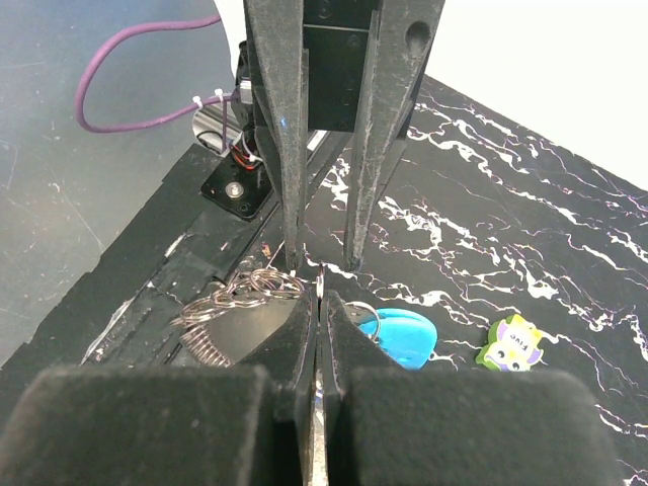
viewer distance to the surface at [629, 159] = 0.588 m
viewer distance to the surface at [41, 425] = 0.030 m
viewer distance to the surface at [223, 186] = 0.454 m
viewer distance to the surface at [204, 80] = 0.516 m
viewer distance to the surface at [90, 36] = 0.516 m
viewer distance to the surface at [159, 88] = 0.500 m
